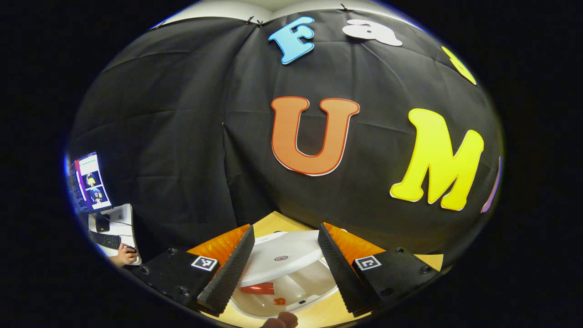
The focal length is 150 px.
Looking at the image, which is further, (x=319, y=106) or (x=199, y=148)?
(x=199, y=148)

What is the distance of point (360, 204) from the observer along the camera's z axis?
0.41m

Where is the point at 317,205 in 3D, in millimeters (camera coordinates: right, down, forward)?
(97, 151, 495)

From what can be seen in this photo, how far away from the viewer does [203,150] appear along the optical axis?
615 millimetres

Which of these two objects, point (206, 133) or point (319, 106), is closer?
point (319, 106)

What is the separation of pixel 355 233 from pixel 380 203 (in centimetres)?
16.4

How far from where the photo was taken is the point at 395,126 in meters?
0.30

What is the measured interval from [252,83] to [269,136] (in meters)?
0.30

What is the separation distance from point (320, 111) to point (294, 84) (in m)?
0.16

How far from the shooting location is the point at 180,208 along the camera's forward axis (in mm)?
616

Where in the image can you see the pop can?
(258, 287)

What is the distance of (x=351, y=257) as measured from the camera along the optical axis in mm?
78

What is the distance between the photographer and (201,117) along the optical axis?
0.56 meters

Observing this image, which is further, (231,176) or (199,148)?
(231,176)

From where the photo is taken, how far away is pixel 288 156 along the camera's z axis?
512 mm

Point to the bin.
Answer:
(291, 291)

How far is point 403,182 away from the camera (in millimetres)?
316

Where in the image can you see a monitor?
[90, 182]

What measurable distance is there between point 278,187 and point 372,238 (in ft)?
1.42

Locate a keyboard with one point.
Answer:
[105, 239]

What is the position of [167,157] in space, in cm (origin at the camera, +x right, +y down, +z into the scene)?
(-58.6, -5.4, 50.9)
